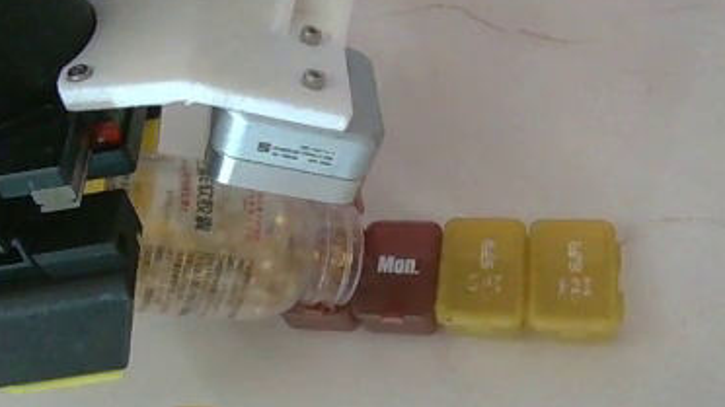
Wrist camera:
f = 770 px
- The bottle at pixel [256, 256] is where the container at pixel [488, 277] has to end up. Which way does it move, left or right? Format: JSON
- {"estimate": "left"}
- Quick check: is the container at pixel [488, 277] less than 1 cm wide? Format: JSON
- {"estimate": false}
